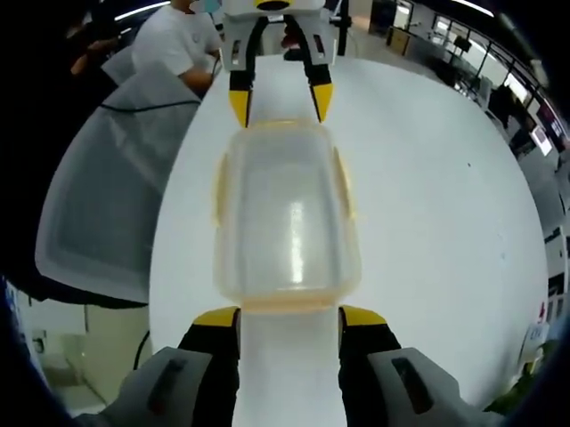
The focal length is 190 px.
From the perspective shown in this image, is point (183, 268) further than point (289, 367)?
Yes

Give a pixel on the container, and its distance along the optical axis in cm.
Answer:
(287, 218), 22.1 cm

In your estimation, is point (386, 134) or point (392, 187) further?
point (386, 134)

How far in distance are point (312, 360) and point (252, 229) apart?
16.7cm

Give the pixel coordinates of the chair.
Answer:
[107,178]

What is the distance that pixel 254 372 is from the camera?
0.514 feet

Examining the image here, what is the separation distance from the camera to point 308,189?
0.238 meters

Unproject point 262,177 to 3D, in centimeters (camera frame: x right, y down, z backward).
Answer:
(-3.4, -5.5, -24.4)

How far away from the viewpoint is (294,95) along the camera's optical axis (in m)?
0.329

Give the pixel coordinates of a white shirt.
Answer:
(178, 36)

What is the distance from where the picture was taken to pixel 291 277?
19.8 centimetres

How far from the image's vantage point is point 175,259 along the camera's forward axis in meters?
0.211

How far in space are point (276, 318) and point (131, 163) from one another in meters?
0.308

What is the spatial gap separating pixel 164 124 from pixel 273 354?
40.8 cm

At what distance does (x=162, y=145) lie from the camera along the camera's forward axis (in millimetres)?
269

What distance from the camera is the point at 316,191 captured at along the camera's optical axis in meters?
0.236

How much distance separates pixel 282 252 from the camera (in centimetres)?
20.9

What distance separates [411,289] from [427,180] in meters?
0.179

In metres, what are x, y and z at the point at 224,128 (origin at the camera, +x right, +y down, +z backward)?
(-0.112, -0.162, -0.296)
